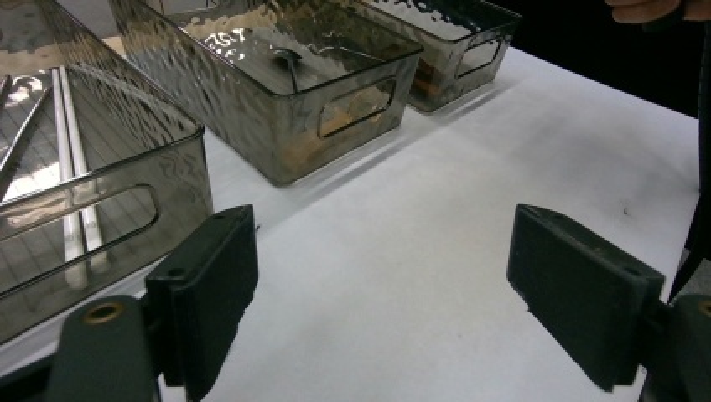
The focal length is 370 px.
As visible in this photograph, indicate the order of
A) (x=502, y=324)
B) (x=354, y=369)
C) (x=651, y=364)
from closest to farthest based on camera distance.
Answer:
(x=651, y=364) → (x=354, y=369) → (x=502, y=324)

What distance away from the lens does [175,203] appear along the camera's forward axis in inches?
7.74

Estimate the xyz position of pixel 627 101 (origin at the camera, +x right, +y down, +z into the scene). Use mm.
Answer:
(361, -133, 477)

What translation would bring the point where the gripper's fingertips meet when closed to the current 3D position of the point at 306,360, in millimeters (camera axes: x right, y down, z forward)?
(-35, 75, 74)

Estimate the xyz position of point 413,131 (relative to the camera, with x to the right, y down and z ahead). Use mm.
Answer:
(55, -67, 350)

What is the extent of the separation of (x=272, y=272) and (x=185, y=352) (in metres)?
0.156

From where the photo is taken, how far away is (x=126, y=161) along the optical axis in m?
0.162

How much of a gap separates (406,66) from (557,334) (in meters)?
0.252

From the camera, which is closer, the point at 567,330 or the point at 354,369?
the point at 567,330

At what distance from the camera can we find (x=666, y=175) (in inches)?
14.18

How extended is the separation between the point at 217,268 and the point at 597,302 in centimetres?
7.6

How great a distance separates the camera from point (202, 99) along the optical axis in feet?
0.949

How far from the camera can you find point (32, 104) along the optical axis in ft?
0.971

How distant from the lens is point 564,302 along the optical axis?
80mm

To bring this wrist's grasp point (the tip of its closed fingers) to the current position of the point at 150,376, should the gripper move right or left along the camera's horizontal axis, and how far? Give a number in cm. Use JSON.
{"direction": "left", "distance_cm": 3.7}

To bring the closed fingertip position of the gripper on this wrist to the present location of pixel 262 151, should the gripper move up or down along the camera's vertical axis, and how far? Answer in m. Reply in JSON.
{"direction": "up", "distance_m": 0.043}

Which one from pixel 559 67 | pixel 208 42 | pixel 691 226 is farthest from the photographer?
pixel 559 67

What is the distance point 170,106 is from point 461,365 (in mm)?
216

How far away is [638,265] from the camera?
67mm

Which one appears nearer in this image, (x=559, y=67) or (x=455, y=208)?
(x=455, y=208)

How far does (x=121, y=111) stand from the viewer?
10.74 inches

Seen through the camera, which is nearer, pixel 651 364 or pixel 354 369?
pixel 651 364

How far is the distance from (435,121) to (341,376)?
265 millimetres

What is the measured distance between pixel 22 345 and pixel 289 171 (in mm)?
170

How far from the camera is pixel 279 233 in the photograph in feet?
0.794

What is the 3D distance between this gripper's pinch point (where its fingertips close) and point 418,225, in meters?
0.156

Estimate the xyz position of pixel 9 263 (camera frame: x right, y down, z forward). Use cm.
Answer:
(-19.0, 3.4, 19.9)
